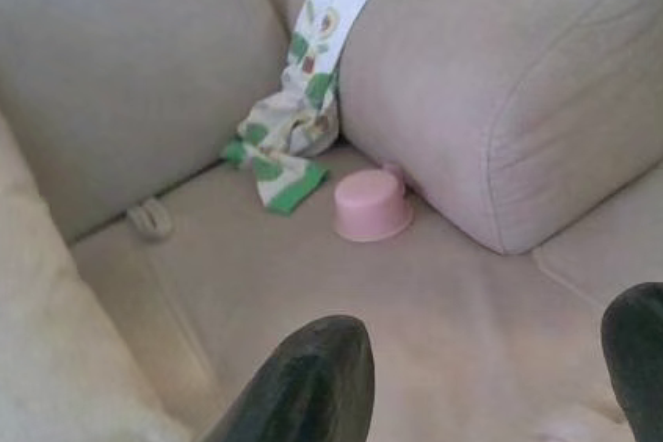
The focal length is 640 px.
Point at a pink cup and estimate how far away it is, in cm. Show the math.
Location: (373, 210)
Edge pixels: (336, 211), (404, 200)
Span in pixels = sqrt((404 - 336)^2 + (211 - 200)^2) = 69 px
Physical span: about 6.7 cm
Distance from the camera = focal length * physical span / span in pixels = 640 * 6.7 / 69 = 62.1 cm
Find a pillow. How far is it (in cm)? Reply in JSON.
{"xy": [46, 420], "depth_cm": 42.1}
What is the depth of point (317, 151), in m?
0.783
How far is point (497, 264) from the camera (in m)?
0.561
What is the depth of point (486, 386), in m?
0.471
